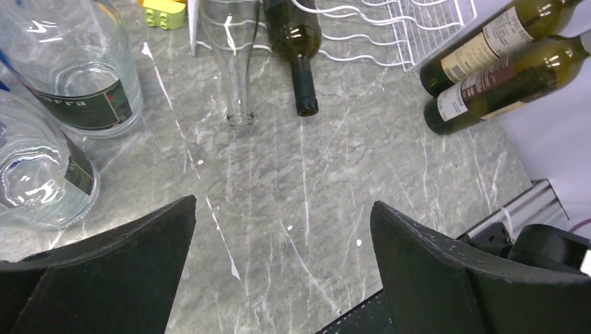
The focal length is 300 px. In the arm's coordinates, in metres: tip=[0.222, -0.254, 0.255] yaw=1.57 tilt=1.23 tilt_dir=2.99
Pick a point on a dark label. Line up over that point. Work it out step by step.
Dark label: at (93, 111)
Going straight down, the gripper lands at: (212, 238)
Offset right in the picture ≈ -0.129 m
Offset up in the picture ≈ 0.103 m
Picture right, in the arm's axes = (cos(yaw), sin(yaw)) = (cos(1.57), sin(1.57)) = (0.001, 1.000)
Picture up, in the arm's axes = (-sin(yaw), cos(yaw)) = (-1.000, 0.001)
Move = offset right · picture right + offset up · picture up = -0.129 · (0.001, 1.000) + 0.103 · (-1.000, 0.001) = (-0.103, -0.129) m
Goal = tip + move = (0.222, -0.254) + (-0.103, -0.129) = (0.119, -0.383) m
Distance to move = √((-0.103)² + (-0.129)²) = 0.165 m
Lined up already (within 0.02 m)? 0.165 ≥ 0.02, so no
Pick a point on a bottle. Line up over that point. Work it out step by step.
Bottle: at (532, 72)
Going straight down, the gripper lands at: (212, 238)
Offset right in the picture ≈ 0.345 m
Offset up in the picture ≈ 0.203 m
Picture right, in the arm's axes = (cos(yaw), sin(yaw)) = (cos(1.57), sin(1.57)) = (0.001, 1.000)
Picture up, in the arm's axes = (-sin(yaw), cos(yaw)) = (-1.000, 0.001)
Move = offset right · picture right + offset up · picture up = 0.345 · (0.001, 1.000) + 0.203 · (-1.000, 0.001) = (-0.203, 0.345) m
Goal = tip + move = (0.222, -0.254) + (-0.203, 0.345) = (0.019, 0.091) m
Distance to move = √((-0.203)² + 0.345²) = 0.400 m
Lined up already (within 0.02 m)? 0.400 ≥ 0.02, so no
